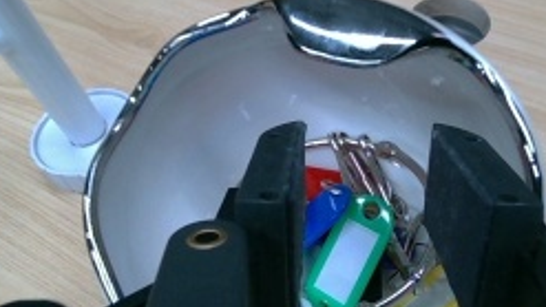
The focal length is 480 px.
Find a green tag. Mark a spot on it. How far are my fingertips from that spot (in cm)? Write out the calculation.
Where the fingertips would meet: at (366, 175), depth ≈ 11.2 cm
Green tag: at (359, 235), depth ≈ 17.6 cm
Forward = object depth - fingertip depth = 17.6 - 11.2 = 6.4 cm
Right of the fingertips ≈ 0.2 cm
Down from the fingertips ≈ 2.6 cm
Distance = √(forward² + right² + down²) = √(6.4² + 0.2² + 2.6²) = 6.9 cm
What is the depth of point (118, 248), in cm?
14.5
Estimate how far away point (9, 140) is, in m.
0.270
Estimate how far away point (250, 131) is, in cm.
20.4
